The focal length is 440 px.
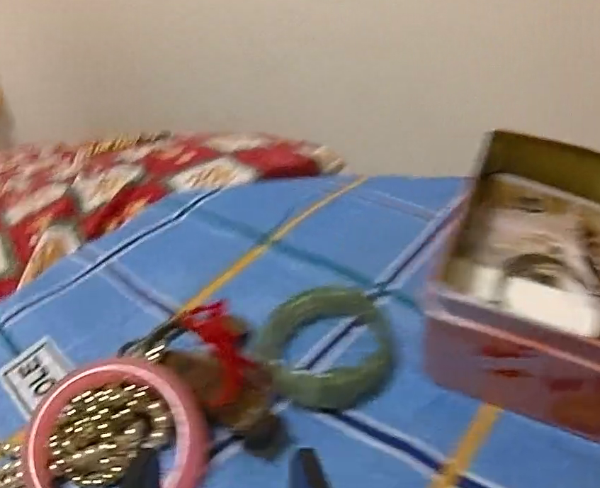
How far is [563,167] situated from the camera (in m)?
0.273

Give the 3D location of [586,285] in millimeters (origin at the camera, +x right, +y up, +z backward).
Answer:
(161, -11, -204)

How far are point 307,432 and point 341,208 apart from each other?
6.44 inches

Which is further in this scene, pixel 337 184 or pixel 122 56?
pixel 122 56

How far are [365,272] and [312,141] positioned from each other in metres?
1.278

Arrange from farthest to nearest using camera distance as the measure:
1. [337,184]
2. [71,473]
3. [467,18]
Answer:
1. [467,18]
2. [337,184]
3. [71,473]

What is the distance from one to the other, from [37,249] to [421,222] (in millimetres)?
289

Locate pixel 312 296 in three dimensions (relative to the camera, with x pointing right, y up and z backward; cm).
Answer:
(0.6, -2.5, -20.5)

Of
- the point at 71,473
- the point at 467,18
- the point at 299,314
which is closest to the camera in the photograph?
the point at 71,473

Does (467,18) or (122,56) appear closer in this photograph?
(467,18)

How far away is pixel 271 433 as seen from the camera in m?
0.151

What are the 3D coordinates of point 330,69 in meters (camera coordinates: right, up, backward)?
(0.112, 0.549, -1.282)

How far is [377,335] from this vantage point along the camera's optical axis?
19.1 cm

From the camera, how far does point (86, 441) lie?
13.9 centimetres

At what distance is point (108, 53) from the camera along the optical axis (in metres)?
1.662

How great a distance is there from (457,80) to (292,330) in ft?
3.709

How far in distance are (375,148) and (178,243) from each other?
3.839 ft

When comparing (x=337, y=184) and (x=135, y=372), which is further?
(x=337, y=184)

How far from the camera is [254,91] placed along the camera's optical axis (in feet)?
4.773

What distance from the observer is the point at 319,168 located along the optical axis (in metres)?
0.520

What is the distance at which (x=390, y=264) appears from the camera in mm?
235

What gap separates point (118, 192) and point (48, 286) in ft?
0.557

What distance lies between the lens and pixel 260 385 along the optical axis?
0.511ft
